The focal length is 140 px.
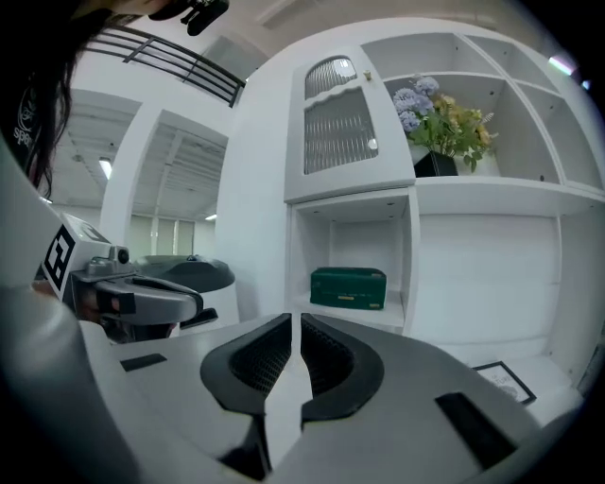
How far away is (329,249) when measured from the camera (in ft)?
1.752

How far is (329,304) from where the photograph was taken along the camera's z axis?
0.969 feet

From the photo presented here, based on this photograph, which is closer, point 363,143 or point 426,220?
point 363,143

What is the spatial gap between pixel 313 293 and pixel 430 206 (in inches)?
14.83

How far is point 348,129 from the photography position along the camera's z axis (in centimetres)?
27.9

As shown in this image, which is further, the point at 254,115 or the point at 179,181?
the point at 179,181

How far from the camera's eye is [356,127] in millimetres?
267

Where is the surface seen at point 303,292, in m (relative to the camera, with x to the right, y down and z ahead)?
(0.005, 0.144, 0.393)

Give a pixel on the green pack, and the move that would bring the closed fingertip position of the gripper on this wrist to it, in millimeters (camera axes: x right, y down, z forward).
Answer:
(348, 286), offset (102, 40, 173)

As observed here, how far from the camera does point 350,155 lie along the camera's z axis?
0.276 m

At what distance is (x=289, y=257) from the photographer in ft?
1.208

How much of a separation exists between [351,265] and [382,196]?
1.016 ft

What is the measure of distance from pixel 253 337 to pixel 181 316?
0.086m

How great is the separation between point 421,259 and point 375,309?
26.9cm

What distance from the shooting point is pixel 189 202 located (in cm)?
364.8

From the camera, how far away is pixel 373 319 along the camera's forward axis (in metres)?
0.241

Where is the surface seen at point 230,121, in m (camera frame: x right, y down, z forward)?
(-0.823, -1.380, 1.244)

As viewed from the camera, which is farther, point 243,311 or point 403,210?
point 243,311
